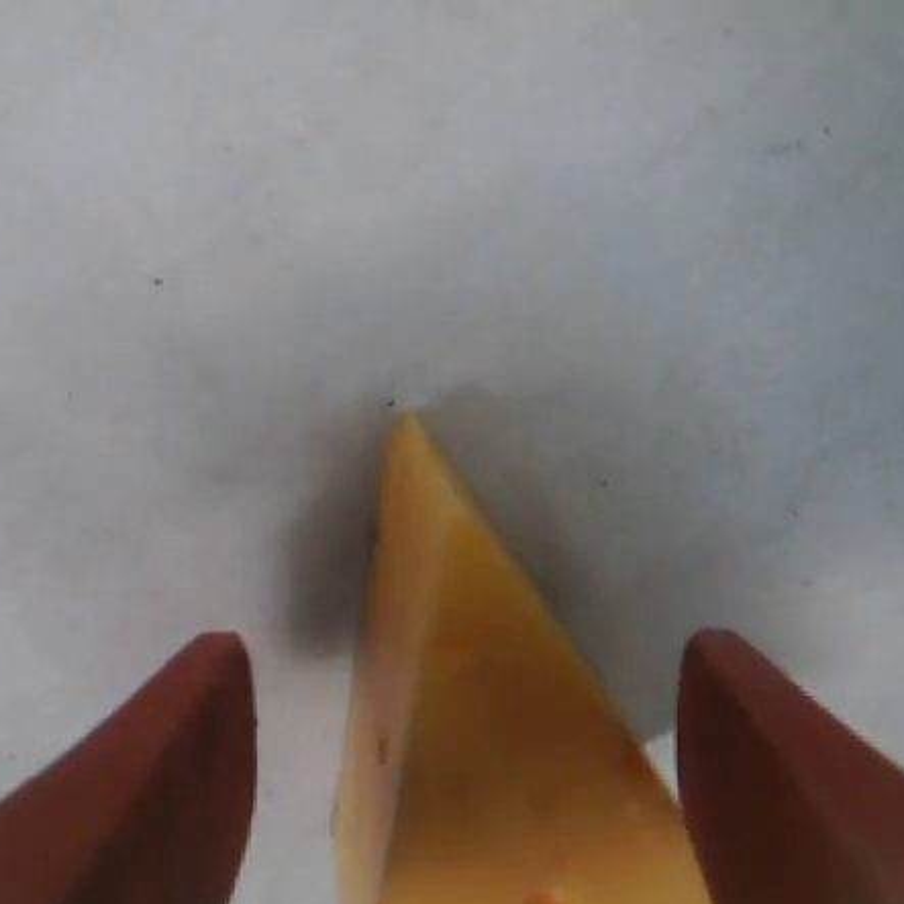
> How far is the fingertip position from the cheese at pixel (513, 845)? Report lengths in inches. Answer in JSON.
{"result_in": 0.6}
